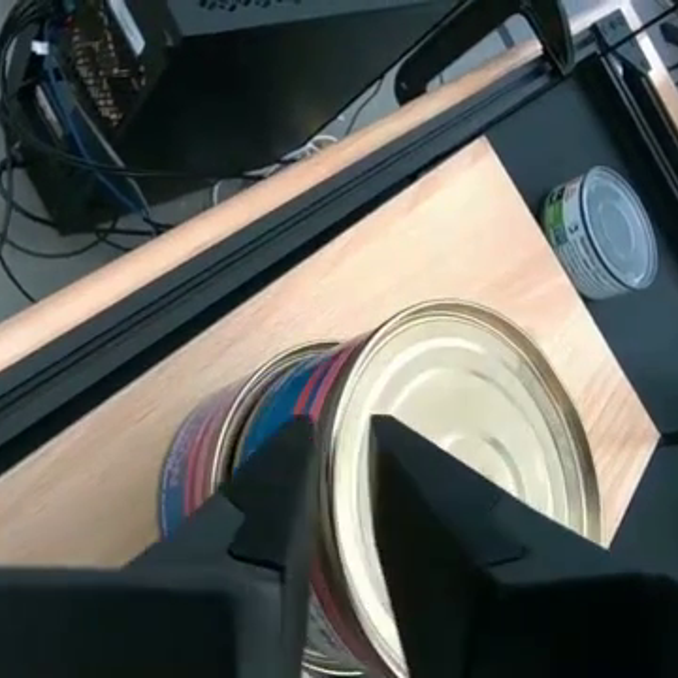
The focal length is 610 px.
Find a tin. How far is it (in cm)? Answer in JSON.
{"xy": [594, 215], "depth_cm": 39.1}
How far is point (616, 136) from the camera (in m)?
0.503
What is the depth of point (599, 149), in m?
0.482
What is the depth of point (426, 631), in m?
0.075
